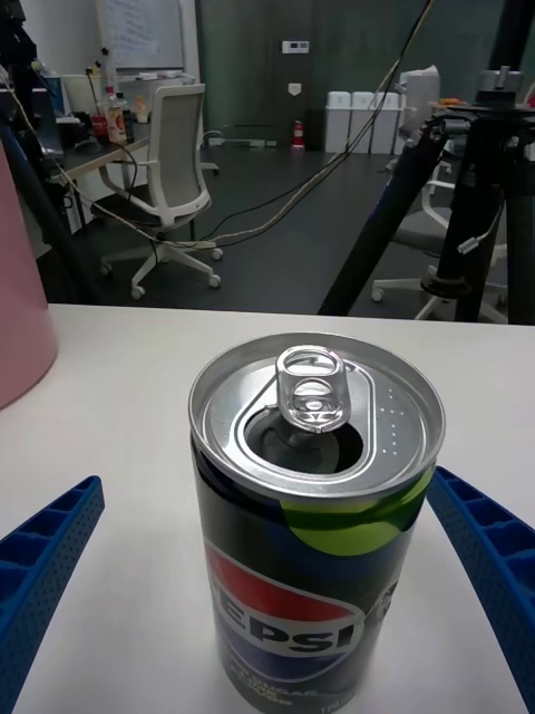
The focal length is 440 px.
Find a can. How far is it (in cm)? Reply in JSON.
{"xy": [315, 521], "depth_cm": 7.3}
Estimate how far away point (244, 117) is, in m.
6.125
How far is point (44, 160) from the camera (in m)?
0.836
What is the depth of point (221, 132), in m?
6.283
